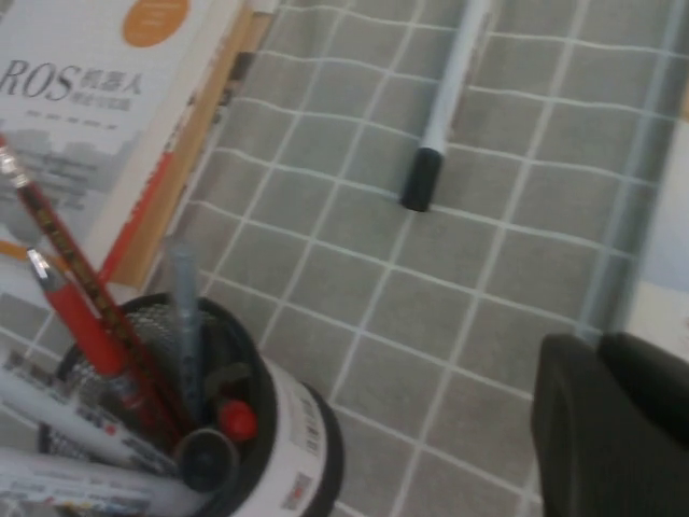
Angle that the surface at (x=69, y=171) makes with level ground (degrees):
1
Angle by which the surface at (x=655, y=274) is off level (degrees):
1
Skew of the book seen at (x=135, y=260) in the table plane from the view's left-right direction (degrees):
72
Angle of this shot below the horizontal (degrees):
58
